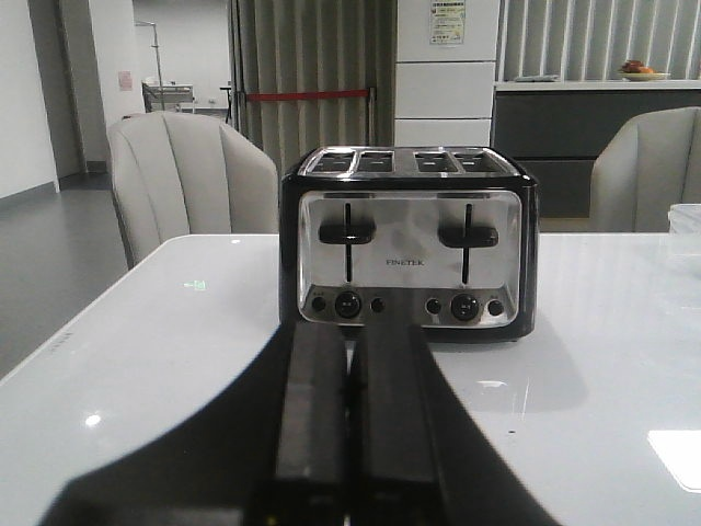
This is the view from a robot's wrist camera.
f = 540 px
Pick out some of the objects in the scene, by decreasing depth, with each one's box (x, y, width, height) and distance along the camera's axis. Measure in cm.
1. beige chair: [590, 107, 111, 125]; 158.5 cm
2. beige chair: [108, 112, 170, 154]; 153.4 cm
3. silver black toaster: [279, 147, 259, 195]; 50.6 cm

